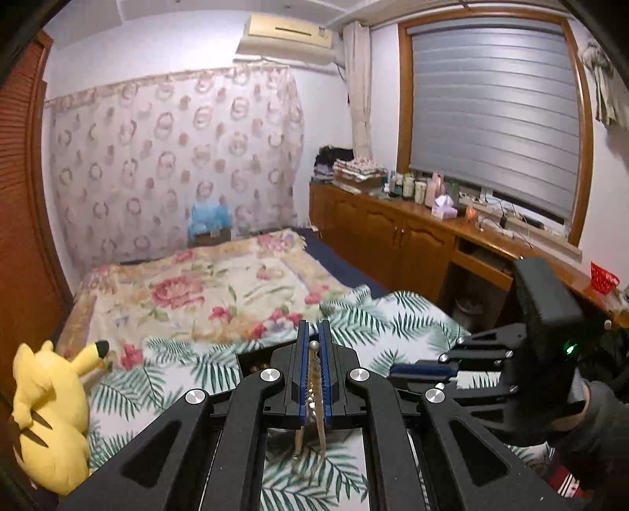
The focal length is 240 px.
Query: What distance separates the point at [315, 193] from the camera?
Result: 2.22 metres
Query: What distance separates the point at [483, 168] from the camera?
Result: 1.24 metres
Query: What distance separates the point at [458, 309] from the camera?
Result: 1.39 metres
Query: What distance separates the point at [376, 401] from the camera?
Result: 0.07 metres
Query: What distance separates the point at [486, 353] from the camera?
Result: 0.16 metres
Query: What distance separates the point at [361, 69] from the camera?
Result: 1.60 metres
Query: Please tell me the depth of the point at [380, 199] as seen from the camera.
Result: 1.62 metres
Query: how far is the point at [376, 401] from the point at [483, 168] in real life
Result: 1.78 metres
